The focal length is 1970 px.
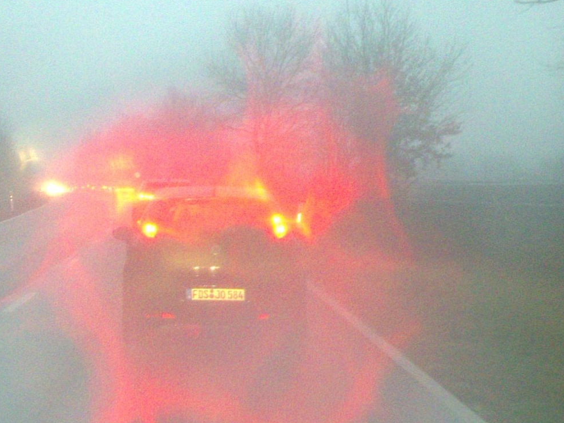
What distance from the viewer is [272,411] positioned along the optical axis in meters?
16.6

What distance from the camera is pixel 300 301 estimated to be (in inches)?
657

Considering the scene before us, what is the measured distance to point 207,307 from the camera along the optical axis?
1658 centimetres

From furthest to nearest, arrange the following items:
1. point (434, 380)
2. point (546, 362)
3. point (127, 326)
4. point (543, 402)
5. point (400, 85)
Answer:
point (400, 85), point (546, 362), point (127, 326), point (434, 380), point (543, 402)

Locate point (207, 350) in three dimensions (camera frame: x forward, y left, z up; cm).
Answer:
(1663, 62, -117)

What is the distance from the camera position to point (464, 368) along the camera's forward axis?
1628cm

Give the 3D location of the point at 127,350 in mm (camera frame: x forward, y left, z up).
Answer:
(16591, 1304, -1166)

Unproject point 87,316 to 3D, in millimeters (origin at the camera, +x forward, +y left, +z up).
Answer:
(16689, 1655, -888)

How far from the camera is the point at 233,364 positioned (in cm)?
1656

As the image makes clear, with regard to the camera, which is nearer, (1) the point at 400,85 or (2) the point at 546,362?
(2) the point at 546,362

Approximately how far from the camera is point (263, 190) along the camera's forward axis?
16.7m

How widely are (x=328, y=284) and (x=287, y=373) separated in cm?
83

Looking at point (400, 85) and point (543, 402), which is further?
point (400, 85)

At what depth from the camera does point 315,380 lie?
653 inches

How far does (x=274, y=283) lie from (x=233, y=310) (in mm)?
413

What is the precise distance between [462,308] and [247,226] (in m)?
6.46

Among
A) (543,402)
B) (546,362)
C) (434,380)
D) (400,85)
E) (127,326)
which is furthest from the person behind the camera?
(400,85)

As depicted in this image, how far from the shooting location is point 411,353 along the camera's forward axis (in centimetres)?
1723

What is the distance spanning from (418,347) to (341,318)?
4.77 ft

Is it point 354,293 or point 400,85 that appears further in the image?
point 400,85

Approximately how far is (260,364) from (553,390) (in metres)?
3.06

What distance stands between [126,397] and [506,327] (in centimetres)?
542

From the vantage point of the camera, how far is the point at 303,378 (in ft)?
55.0
